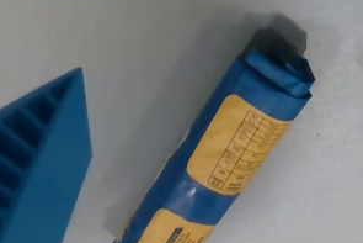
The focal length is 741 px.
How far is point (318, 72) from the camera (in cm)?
36.2
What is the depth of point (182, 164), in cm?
35.6
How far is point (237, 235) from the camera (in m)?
0.404
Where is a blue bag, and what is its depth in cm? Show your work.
Pixel: (213, 163)
Opposite edges: (177, 147), (240, 192)
Size in the image = sqrt((240 - 177)^2 + (192 - 147)^2) = 77 px
Actual size: about 3.8 cm
Depth = focal length * actual size / size in the image = 741 * 3.8 / 77 = 36.6 cm
